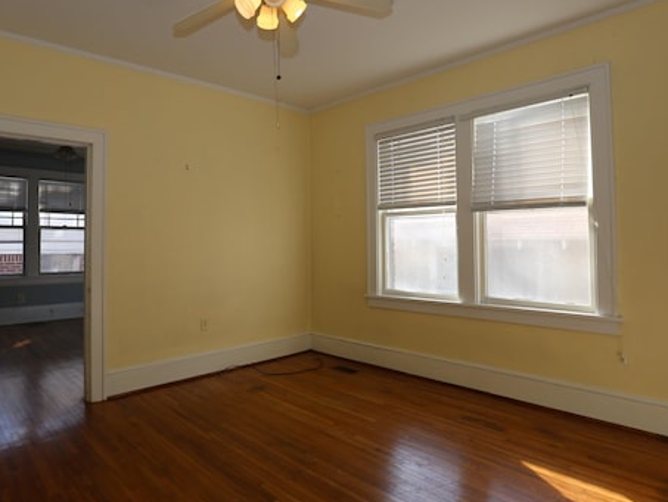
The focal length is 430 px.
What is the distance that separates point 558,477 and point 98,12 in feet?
13.2

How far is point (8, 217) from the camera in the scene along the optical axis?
6365 mm

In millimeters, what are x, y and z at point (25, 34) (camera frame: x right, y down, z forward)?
(-2323, -1631, 2927)

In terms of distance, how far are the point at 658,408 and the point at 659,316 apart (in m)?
0.60

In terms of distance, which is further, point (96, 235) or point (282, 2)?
point (96, 235)

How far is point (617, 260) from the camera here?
326 cm

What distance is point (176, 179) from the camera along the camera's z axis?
392cm

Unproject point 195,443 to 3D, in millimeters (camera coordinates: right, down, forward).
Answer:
(-918, 1256, 2767)

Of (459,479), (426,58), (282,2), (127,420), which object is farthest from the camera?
(426,58)

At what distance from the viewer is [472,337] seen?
12.9ft

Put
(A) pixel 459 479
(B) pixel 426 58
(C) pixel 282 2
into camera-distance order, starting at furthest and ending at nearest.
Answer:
(B) pixel 426 58
(A) pixel 459 479
(C) pixel 282 2

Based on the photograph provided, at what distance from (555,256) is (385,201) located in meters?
1.64

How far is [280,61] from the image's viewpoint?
12.2 feet

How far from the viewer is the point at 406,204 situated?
437cm

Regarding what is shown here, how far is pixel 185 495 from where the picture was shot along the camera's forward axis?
2.20 meters

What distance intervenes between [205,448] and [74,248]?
236 inches

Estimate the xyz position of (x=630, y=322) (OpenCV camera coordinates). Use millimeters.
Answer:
(1982, 477, 3219)

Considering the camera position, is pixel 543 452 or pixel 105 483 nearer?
pixel 105 483

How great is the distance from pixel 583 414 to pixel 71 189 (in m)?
7.73

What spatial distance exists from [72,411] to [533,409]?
140 inches

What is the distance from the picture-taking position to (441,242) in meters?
4.23

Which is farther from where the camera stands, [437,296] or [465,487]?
[437,296]

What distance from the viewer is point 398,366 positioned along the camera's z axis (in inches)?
174
